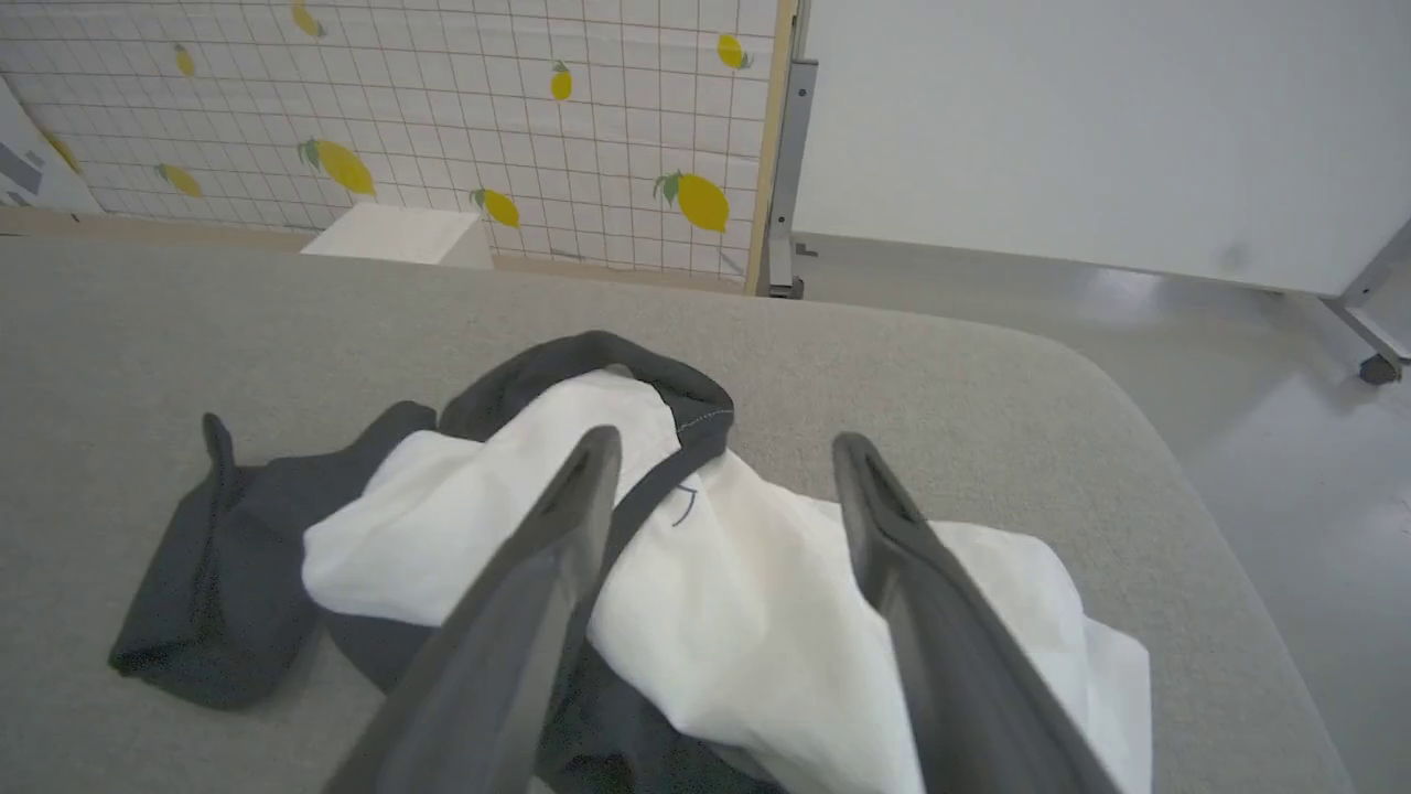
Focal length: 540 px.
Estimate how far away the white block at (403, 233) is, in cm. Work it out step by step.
Actual size ≈ 24.6 cm
Edge pixels: (329, 227), (488, 241)
Apparent size = √((488 - 329)² + (241 - 227)²) = 160 px
Depth = focal length × actual size / apparent size = 540 × 24.6 / 160 = 83.0 cm
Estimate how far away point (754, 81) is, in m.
0.706
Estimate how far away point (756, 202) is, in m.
0.823
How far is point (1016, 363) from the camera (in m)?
0.378
